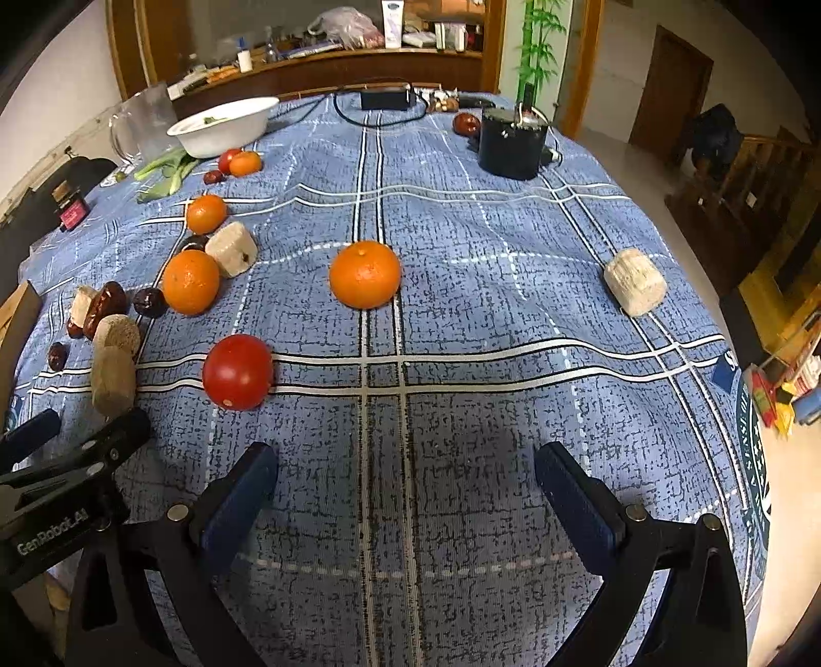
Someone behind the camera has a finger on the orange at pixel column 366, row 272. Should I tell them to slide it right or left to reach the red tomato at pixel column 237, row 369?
left
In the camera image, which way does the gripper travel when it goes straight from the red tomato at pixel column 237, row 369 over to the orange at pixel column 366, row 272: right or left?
right
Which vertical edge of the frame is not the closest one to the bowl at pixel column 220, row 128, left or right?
right
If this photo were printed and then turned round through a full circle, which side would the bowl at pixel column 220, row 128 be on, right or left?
left
